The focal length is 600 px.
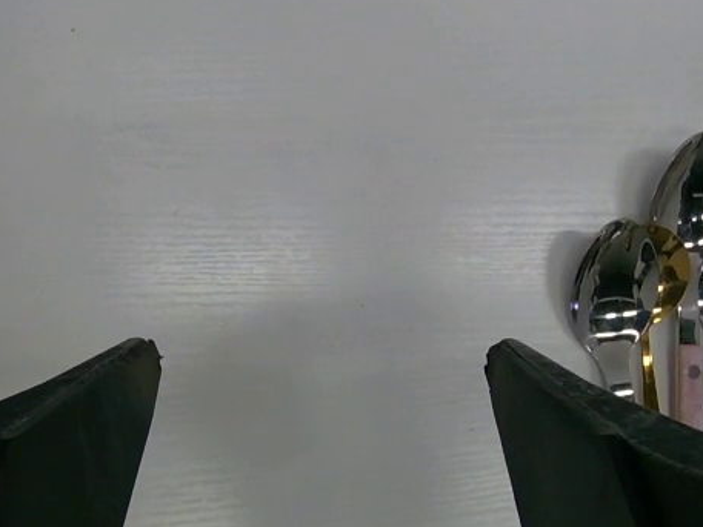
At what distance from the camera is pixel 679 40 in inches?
11.47

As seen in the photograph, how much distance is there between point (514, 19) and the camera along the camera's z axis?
28.1 cm

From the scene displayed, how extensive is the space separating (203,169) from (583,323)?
0.180m

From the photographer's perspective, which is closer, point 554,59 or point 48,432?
point 48,432

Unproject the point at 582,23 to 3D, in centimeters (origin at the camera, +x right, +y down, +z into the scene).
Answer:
(10.9, -11.3, 28.6)

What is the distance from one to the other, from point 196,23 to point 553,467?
23.5 cm

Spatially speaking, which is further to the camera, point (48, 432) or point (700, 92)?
point (700, 92)

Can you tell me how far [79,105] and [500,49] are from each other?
0.188 meters

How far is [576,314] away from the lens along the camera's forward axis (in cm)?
26.9

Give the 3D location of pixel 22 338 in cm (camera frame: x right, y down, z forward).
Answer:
(-13.7, 3.1, 24.6)

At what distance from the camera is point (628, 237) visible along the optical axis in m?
0.255

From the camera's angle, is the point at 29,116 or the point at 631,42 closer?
the point at 29,116

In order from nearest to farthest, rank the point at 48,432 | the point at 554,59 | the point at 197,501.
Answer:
the point at 48,432 → the point at 197,501 → the point at 554,59

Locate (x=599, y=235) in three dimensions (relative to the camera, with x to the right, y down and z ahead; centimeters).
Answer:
(10.8, -1.2, 26.2)

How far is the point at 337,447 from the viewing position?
259 millimetres

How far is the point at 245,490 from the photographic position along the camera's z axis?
0.253 m

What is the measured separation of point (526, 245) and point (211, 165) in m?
0.145

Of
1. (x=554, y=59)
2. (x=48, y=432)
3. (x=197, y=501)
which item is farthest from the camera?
(x=554, y=59)

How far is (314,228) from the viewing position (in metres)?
0.264

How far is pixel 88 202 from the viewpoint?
0.253 meters

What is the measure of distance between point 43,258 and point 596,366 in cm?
24.8

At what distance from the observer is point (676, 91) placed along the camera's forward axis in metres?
0.289

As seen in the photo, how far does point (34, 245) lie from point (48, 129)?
4.9 cm
